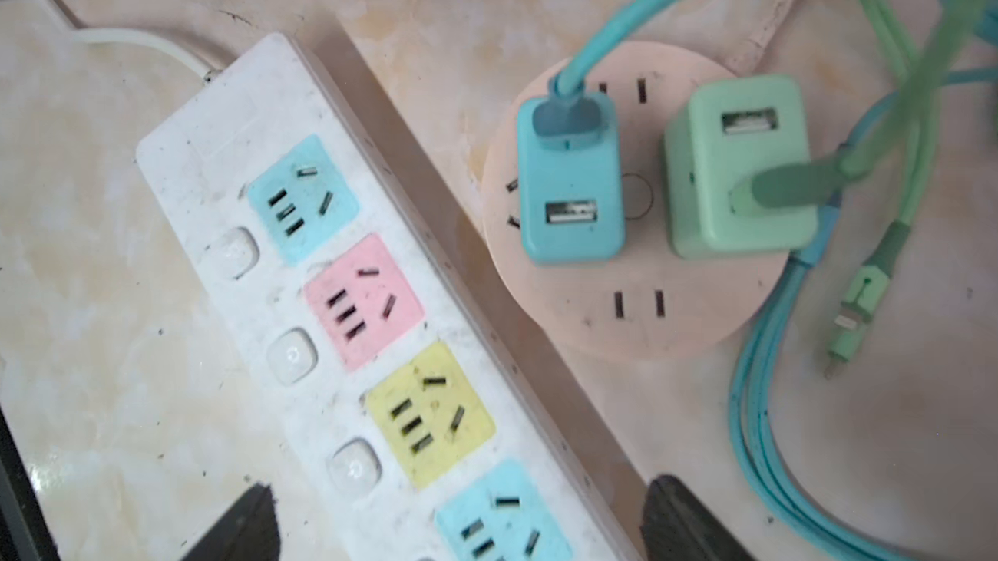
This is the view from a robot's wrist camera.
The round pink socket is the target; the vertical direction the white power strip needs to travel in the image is down.
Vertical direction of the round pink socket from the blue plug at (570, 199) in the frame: down
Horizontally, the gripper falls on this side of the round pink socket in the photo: left
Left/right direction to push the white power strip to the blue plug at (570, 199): right.
